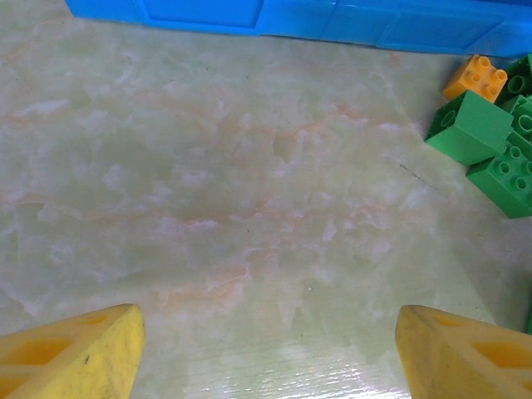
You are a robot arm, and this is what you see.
| breadth of the green plastic block at (470, 129) | 2.1 inches |
| distance the green plastic block at (470, 129) to the small orange studded brick at (477, 76) | 2.1 inches |
